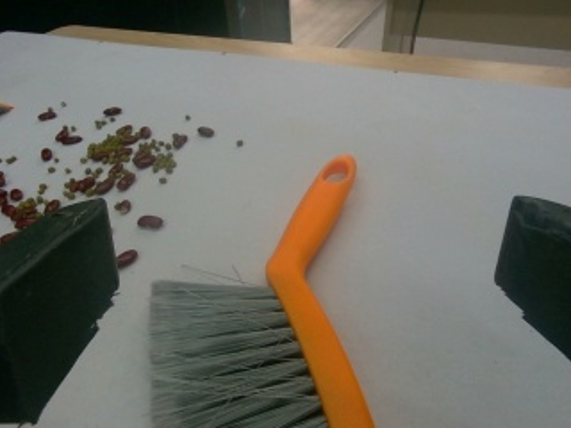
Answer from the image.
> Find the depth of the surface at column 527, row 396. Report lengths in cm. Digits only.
15.4
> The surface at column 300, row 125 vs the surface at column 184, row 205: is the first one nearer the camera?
No
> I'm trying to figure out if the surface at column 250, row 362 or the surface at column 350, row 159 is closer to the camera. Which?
surface at column 250, row 362
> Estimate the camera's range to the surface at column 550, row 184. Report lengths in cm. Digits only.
24.8
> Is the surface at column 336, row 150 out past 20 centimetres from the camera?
Yes
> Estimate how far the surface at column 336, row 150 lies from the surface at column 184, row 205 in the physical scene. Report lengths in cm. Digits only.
11.9
